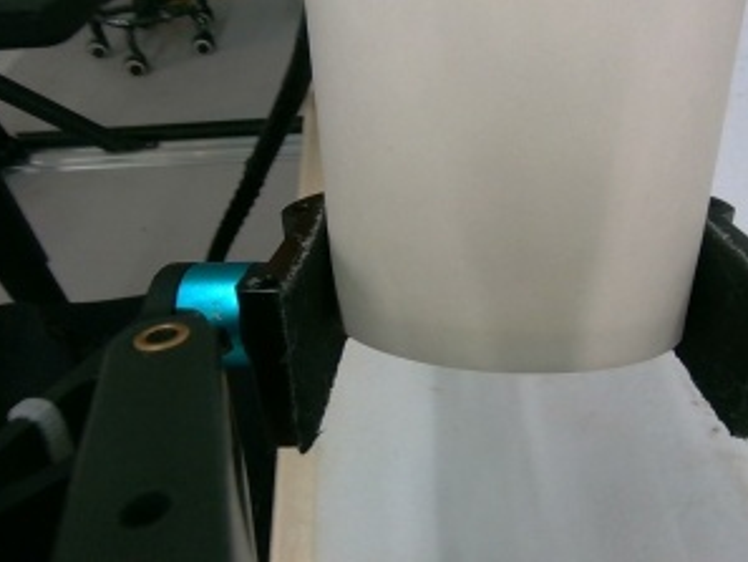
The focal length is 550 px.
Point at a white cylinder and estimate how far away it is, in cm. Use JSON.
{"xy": [522, 76], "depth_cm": 6.7}
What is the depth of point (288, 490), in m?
0.187
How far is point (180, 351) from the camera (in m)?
0.067
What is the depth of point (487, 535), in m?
0.176
